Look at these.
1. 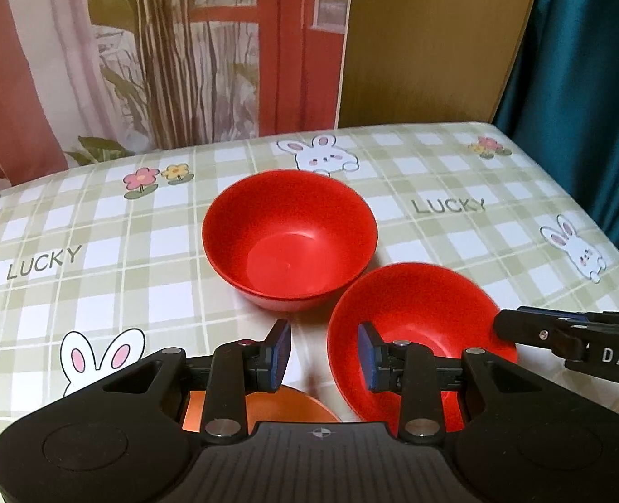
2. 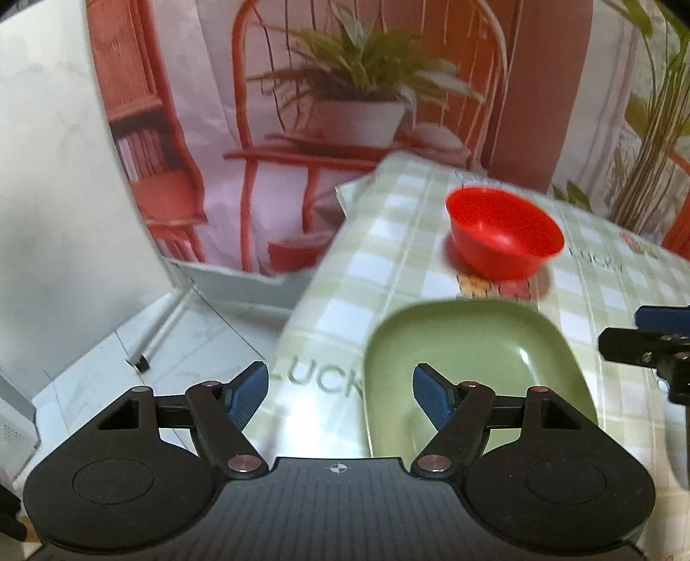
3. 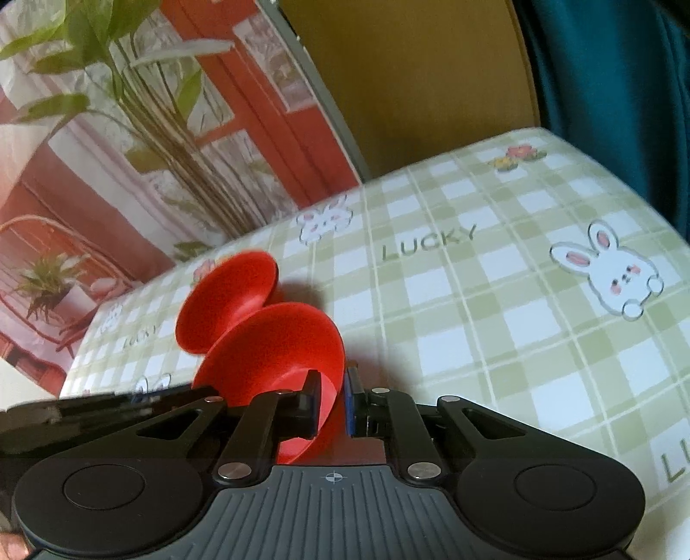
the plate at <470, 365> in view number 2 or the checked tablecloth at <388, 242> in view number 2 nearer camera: The plate.
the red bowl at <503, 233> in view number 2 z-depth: 11.6 in.
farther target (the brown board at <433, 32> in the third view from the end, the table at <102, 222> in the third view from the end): The brown board.
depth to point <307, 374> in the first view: 7.5 in.
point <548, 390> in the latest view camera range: 6.3 in.
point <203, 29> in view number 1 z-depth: 11.2 in.
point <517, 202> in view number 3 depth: 10.6 in.
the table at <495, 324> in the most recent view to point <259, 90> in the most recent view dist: 15.3 in.
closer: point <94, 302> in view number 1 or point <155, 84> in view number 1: Point <94, 302> in view number 1.
